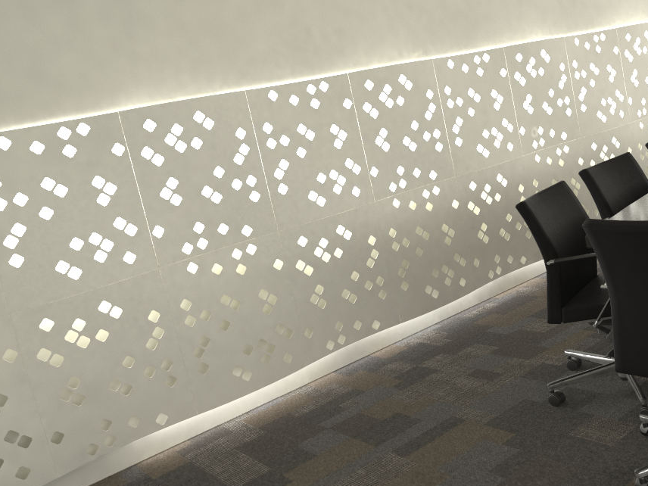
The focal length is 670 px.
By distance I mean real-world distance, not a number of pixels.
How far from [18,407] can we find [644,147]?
4362 millimetres

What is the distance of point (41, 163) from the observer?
2493mm

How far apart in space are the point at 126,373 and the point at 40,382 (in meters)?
0.33

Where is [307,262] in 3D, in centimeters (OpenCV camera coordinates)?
(-8, 9, 317)

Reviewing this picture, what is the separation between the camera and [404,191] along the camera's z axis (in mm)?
3559

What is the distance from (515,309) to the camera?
367cm

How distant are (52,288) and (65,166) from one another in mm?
471

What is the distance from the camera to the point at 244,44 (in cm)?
305

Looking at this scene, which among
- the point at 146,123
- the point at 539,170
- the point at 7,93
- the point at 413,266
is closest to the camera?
the point at 7,93

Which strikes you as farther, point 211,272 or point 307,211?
point 307,211

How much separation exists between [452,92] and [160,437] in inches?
92.9

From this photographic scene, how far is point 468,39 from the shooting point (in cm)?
390

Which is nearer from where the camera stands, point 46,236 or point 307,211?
point 46,236

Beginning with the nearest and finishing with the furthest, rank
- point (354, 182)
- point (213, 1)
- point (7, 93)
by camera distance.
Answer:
point (7, 93)
point (213, 1)
point (354, 182)

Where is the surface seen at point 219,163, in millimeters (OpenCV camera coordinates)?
(-456, -344, 2905)

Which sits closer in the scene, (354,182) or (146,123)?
(146,123)

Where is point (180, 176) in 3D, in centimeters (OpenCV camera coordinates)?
(-60, -28, 280)

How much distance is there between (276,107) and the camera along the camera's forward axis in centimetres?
309

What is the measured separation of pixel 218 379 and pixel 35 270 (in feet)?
2.94

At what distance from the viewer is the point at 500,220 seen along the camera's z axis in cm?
395

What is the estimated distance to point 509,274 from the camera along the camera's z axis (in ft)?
13.4

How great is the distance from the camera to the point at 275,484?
7.63 feet

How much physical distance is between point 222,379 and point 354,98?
4.94 ft
